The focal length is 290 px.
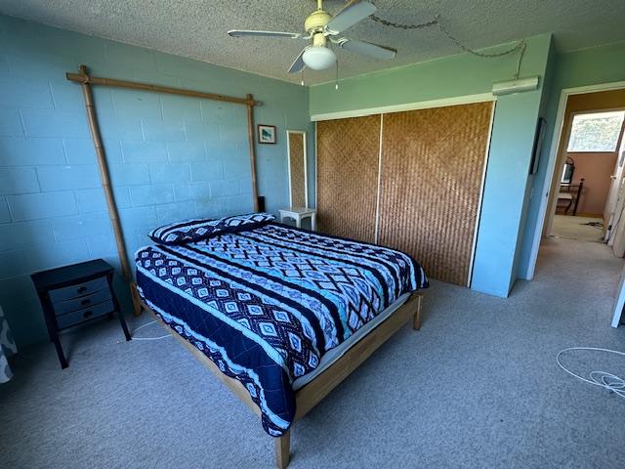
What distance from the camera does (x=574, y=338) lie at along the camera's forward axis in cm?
230

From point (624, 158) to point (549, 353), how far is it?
4.94m

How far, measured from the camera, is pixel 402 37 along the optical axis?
7.92 ft

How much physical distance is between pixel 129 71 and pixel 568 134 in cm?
554

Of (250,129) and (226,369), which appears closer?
(226,369)

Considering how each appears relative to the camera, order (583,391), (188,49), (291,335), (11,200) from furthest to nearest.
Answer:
(188,49)
(11,200)
(583,391)
(291,335)

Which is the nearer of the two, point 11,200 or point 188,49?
point 11,200

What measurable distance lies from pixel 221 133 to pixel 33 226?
182cm

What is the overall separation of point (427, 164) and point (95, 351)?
138 inches

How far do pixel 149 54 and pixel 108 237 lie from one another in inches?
66.4

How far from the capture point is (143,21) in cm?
210

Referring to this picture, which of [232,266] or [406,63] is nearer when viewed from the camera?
[232,266]

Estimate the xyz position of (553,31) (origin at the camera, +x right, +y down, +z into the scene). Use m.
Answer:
(1.90, -1.60, 2.30)

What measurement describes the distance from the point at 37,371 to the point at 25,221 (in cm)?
109

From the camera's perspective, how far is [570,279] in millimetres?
3369

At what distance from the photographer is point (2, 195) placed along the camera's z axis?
2.08 m

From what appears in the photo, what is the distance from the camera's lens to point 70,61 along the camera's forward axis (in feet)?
7.36

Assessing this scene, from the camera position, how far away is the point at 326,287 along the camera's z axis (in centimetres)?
171

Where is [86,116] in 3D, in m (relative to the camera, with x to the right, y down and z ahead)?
(-1.82, -0.95, 2.35)

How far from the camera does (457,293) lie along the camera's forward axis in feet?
10.1

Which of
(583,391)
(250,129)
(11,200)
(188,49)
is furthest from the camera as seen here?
(250,129)

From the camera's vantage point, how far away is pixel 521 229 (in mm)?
3000

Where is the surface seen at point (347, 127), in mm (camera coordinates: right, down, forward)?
(456, -1406, 3826)
